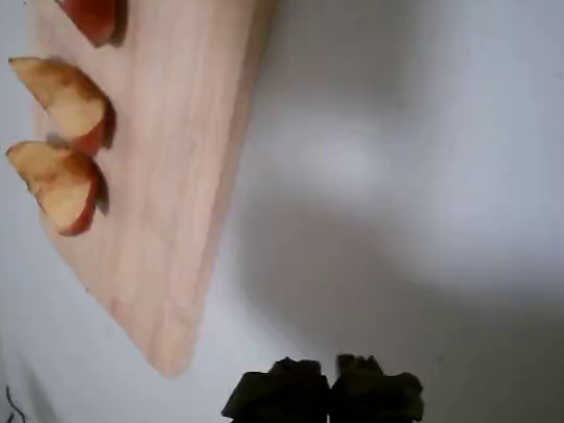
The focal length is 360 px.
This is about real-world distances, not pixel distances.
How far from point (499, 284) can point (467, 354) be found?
0.067 feet

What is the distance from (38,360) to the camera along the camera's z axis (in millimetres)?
341

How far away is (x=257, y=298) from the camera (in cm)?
12.8

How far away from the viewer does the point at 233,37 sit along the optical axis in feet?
0.32

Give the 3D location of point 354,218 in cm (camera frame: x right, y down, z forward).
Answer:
(1.9, 0.2, 9.9)

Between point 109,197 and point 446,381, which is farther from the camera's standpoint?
point 109,197

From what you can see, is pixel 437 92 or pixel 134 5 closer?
pixel 437 92

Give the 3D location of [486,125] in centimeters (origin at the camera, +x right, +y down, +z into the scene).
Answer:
(4.0, -1.7, 7.7)

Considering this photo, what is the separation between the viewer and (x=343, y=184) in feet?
0.32

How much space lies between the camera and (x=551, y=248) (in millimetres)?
76

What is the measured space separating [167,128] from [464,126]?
88mm

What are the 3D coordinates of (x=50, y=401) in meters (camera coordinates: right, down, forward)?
(-0.236, 0.195, 0.347)

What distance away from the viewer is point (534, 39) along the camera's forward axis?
69 millimetres

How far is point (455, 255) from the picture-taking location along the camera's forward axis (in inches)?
3.45

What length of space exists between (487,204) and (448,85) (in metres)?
0.03

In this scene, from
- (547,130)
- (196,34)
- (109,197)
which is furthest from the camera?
(109,197)

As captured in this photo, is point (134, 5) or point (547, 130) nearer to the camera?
point (547, 130)

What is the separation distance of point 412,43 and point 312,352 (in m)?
0.09

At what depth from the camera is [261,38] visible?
97mm

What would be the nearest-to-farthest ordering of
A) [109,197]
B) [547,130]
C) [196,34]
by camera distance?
[547,130] → [196,34] → [109,197]

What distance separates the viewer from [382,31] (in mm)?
84

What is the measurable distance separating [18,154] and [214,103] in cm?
10.0
